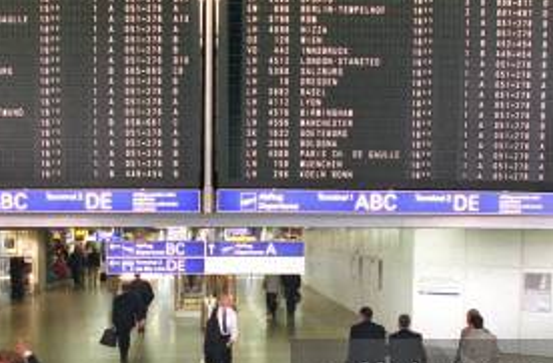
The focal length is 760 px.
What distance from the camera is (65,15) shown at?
24.0 ft

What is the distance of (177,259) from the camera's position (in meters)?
9.91

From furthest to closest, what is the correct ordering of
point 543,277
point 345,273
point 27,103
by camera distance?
point 345,273 > point 543,277 > point 27,103

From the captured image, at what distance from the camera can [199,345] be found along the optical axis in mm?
16002

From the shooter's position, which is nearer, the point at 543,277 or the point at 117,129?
the point at 117,129

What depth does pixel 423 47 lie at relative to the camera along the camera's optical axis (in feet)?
25.6

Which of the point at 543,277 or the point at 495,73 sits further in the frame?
the point at 543,277

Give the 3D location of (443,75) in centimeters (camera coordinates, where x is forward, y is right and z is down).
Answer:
(782, 160, -101)

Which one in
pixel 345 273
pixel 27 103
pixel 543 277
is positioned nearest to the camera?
pixel 27 103

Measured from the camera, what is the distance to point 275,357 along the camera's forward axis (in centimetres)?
1438

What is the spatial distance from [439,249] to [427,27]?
8572mm

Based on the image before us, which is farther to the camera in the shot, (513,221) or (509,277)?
(509,277)

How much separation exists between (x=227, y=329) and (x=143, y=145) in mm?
4764

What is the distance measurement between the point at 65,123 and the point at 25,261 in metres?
20.0

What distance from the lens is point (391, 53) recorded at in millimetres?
7717

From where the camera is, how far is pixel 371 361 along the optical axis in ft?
30.8

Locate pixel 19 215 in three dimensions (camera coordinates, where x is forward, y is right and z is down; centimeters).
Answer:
(726, -255, 33)

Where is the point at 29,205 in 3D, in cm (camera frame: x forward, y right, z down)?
(720, -242, 23)

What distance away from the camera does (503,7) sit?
795 centimetres

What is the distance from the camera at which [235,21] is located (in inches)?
295

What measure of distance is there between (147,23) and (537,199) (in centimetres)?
424

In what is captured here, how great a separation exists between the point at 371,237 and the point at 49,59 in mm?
13919

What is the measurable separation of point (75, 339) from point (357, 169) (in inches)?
415
